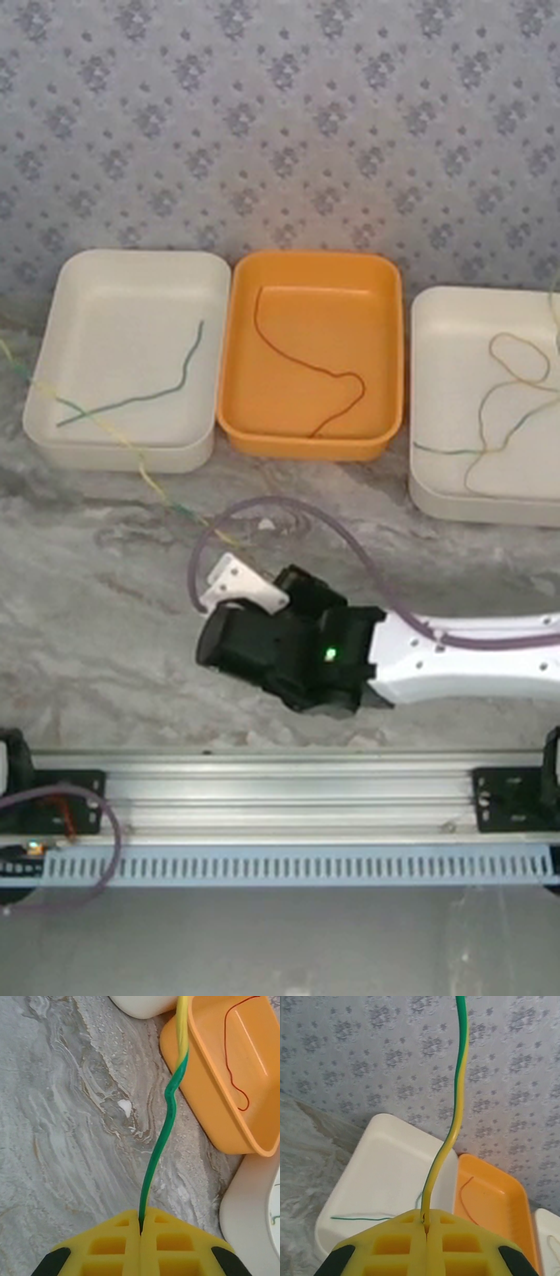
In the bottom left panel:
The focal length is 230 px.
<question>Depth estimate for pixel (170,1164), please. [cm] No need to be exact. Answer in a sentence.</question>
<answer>The range from the camera to pixel (170,1164) is 29 centimetres.</answer>
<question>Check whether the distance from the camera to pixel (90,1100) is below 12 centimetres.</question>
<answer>No.</answer>
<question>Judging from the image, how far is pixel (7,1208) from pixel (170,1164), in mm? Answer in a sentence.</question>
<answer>The segment joining pixel (7,1208) and pixel (170,1164) has a length of 185 millimetres.</answer>
